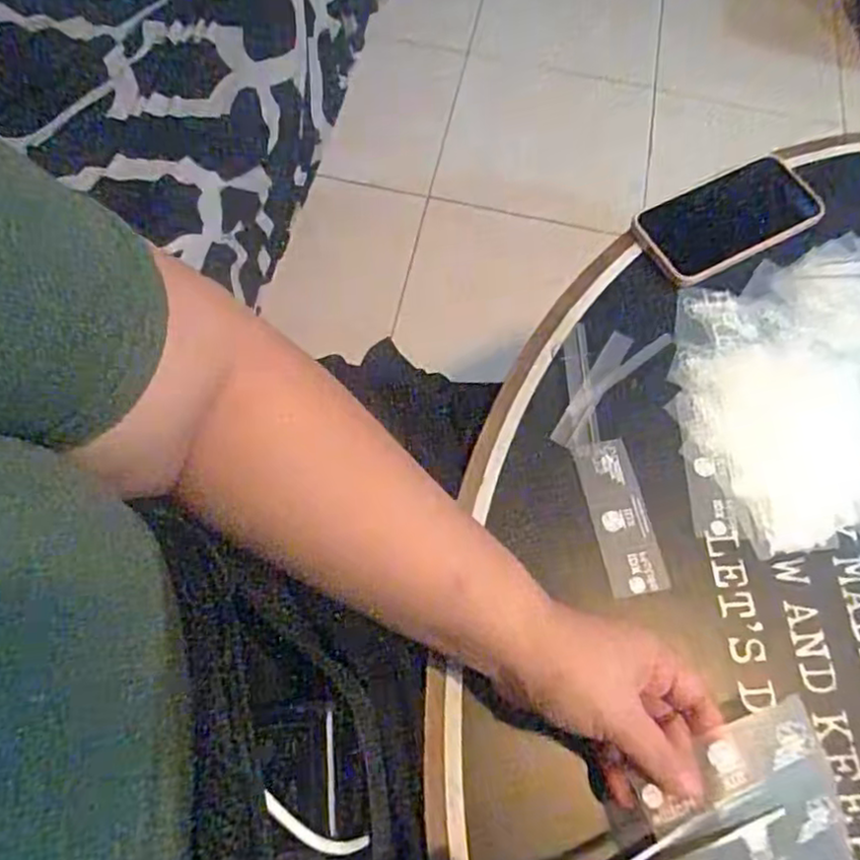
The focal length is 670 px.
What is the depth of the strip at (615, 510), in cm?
44.5
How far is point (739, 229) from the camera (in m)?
0.538
